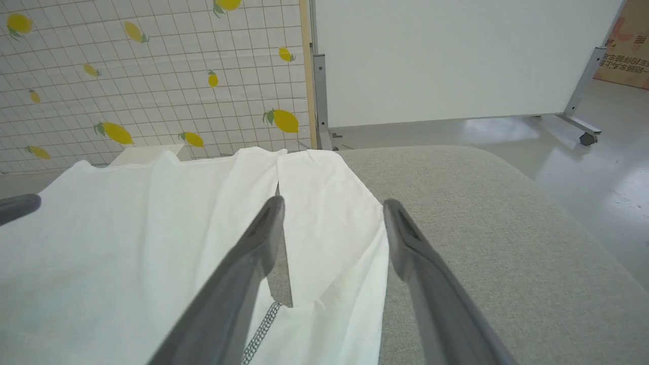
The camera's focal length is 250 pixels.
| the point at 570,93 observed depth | 1030mm |
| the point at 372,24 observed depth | 838mm |
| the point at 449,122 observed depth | 1235mm |
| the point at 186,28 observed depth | 670mm |
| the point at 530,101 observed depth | 1048mm |
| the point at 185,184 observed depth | 335mm |
